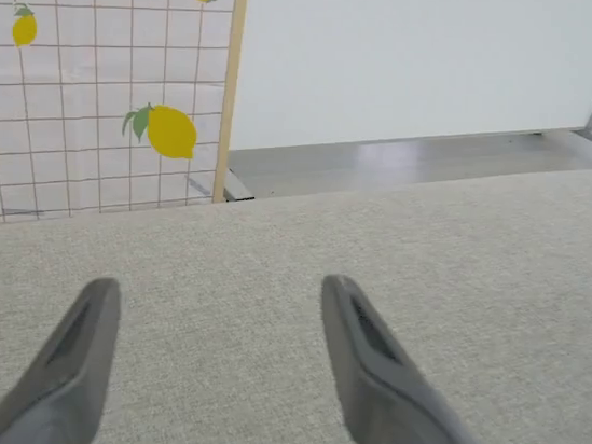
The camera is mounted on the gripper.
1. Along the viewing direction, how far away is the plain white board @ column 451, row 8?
It's roughly 1176 millimeters from the lens.
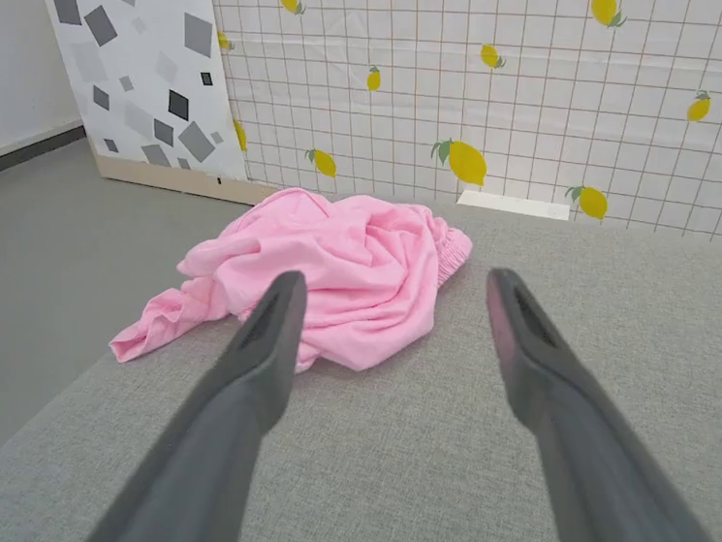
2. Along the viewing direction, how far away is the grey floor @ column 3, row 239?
It's roughly 1261 millimeters from the lens.
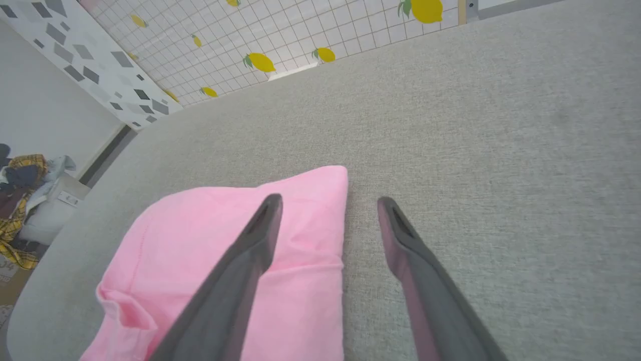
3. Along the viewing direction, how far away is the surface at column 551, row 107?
It's roughly 172 millimeters from the lens.
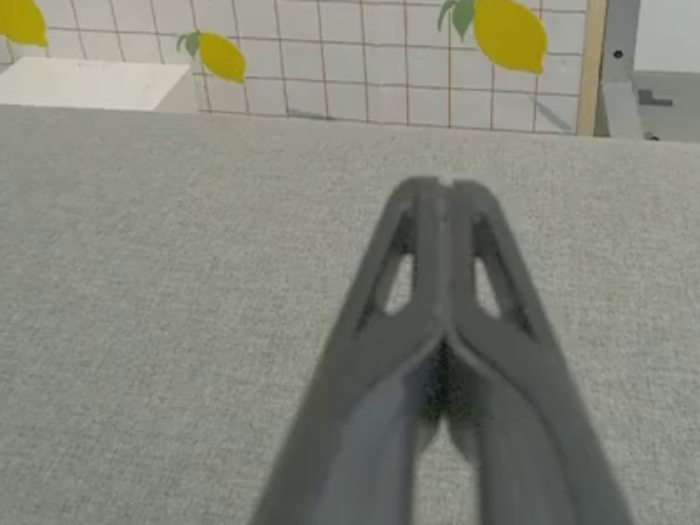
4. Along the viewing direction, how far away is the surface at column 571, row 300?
It's roughly 325 millimeters from the lens.
